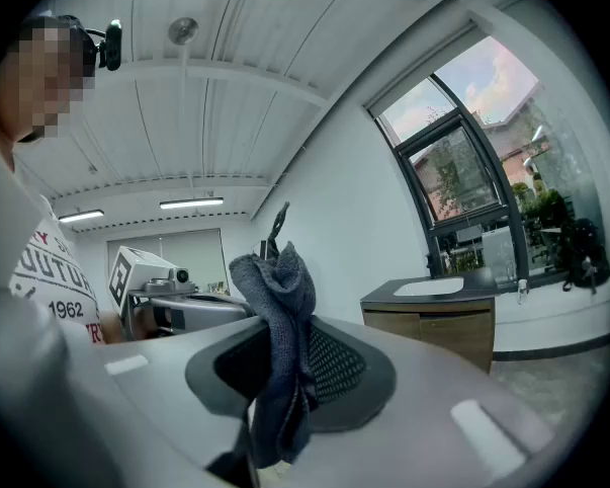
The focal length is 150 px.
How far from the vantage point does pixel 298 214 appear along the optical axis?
2.547 meters

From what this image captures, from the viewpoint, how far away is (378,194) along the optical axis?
136.2cm

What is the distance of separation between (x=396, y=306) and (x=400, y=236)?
66.8 cm

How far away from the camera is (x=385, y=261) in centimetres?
138.5

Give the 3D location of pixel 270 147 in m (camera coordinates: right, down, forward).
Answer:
(-0.535, -1.547, 2.155)

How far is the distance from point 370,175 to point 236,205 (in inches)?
138.92

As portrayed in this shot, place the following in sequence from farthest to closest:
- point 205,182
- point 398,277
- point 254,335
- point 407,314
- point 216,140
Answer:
point 205,182 > point 216,140 > point 398,277 > point 407,314 > point 254,335

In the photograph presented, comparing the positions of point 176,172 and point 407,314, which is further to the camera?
point 176,172

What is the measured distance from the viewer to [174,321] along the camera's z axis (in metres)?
0.112

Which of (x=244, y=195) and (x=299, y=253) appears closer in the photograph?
(x=299, y=253)

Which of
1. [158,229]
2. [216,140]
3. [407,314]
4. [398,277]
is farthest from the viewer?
[158,229]

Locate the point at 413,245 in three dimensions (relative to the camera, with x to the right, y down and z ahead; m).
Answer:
(0.914, 0.017, 1.155)

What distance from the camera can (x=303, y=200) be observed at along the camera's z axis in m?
2.377

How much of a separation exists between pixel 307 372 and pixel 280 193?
3125 mm

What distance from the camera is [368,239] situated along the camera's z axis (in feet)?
5.005

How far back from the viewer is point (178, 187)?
2.097 metres

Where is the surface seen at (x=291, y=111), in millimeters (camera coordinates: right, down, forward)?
(-147, -1707, 1596)

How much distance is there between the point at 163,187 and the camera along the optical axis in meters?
1.956

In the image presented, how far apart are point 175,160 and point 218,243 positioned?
2730mm

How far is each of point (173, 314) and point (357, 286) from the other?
1.801 metres

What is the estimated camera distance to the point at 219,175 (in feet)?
8.033

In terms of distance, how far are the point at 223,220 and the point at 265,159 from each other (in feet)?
8.561

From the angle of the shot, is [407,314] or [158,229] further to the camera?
[158,229]
